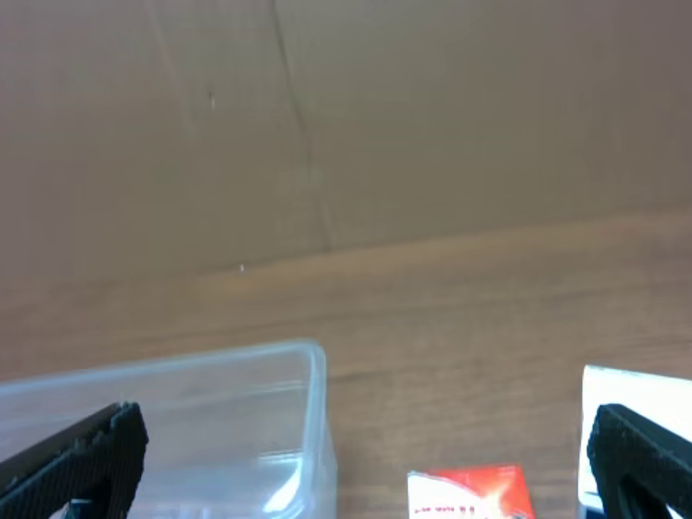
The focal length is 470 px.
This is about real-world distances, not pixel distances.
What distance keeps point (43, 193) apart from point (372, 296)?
0.477 m

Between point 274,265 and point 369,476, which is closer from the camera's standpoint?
point 369,476

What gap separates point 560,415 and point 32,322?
665 millimetres

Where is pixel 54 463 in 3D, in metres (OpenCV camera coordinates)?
(-0.044, 0.031, 0.071)

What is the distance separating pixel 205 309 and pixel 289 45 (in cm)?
32.9

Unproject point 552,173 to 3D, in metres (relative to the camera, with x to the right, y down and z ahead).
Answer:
(0.260, -0.108, 0.576)

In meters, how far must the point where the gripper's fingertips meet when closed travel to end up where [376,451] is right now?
0.275

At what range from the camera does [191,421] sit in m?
0.362

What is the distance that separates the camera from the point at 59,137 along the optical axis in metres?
0.607

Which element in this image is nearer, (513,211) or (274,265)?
(513,211)

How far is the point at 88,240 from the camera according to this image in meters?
0.678

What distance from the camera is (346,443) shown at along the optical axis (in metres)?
0.359

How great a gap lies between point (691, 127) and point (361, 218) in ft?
1.351

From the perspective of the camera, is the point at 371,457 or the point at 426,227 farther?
the point at 426,227

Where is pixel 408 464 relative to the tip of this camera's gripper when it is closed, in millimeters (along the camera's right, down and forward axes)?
(42, 112, 237)

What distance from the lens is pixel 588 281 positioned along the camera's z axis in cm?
47.7

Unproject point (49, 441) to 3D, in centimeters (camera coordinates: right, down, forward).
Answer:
(-4.7, 2.9, 7.6)

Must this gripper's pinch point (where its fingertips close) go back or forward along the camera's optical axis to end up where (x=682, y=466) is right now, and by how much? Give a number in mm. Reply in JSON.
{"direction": "back", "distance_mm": 30}

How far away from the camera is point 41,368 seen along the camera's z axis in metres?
0.541

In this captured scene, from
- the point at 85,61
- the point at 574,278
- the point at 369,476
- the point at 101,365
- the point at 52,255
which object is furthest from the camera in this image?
the point at 52,255

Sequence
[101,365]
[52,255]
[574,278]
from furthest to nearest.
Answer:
[52,255], [101,365], [574,278]

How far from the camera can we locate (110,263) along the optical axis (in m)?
0.694

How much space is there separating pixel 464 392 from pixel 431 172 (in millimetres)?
304

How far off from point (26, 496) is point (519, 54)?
22.58 inches

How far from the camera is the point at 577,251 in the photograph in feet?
1.743

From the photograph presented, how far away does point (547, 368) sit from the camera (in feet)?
1.261

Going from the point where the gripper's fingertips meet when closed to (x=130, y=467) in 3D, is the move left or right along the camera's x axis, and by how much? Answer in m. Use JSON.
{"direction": "left", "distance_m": 0.045}
